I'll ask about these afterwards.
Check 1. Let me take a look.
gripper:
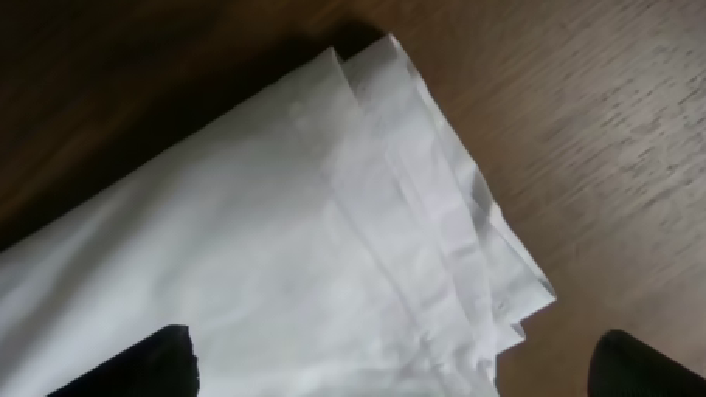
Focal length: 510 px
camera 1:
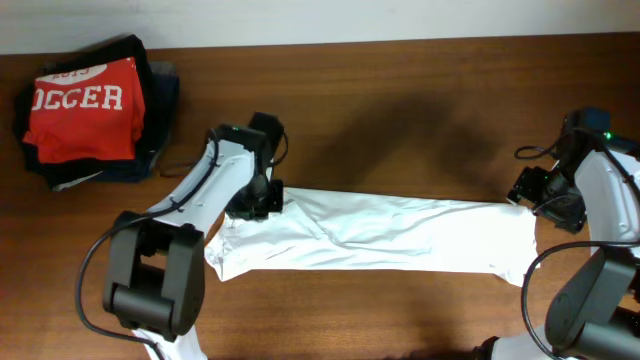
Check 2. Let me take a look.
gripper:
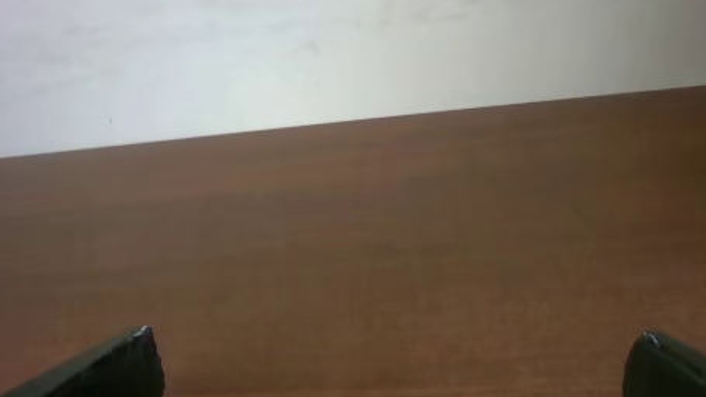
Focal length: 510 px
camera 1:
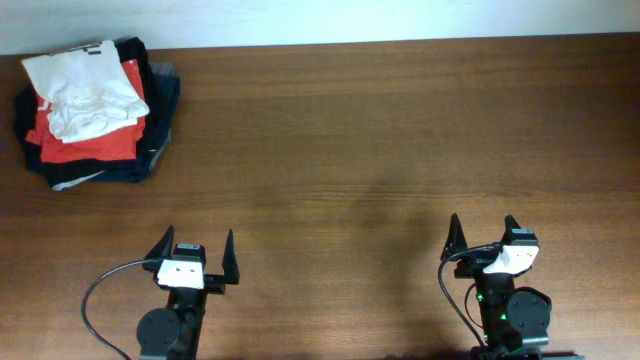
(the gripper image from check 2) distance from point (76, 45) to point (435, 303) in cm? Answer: 51.5
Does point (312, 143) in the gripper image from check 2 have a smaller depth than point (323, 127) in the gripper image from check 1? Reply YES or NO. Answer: NO
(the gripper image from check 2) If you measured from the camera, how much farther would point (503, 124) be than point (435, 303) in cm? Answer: 21.7
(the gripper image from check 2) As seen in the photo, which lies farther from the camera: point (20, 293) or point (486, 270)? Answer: point (20, 293)
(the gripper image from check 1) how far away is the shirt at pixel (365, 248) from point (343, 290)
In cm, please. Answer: 1.9
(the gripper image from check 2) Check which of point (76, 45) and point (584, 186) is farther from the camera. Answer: point (76, 45)
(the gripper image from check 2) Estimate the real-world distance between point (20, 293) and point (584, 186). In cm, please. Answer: 47.2
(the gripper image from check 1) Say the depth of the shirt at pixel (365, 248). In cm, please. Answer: 17.0
